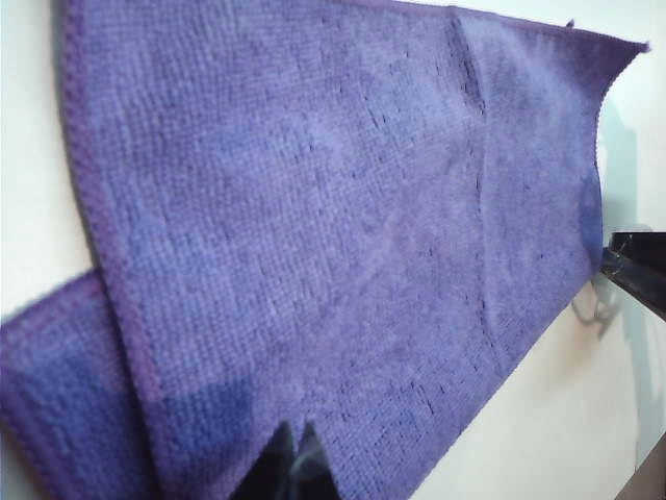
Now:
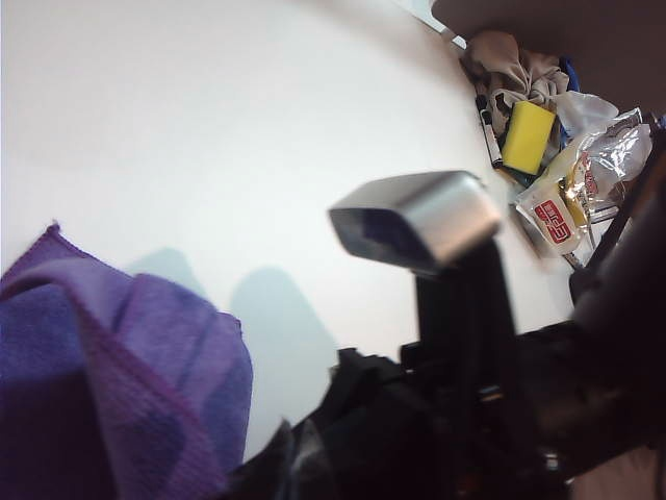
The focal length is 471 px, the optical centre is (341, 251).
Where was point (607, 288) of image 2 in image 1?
moved
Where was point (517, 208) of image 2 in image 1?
out of view
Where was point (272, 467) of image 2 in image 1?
on the gripper
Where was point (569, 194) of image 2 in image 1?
out of view
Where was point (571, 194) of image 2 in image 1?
out of view
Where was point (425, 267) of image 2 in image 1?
moved
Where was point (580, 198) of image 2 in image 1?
out of view
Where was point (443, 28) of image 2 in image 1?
out of view
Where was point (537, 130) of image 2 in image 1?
out of view
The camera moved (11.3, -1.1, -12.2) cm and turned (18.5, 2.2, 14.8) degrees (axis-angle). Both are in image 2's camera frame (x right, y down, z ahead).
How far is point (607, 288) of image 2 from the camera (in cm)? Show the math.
Same point in image 1: it moved, so can't triangulate
Depth ≈ 18.9 cm
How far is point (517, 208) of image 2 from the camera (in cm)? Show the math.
Same point in image 1: out of view, so can't triangulate
Depth ≈ 74.7 cm
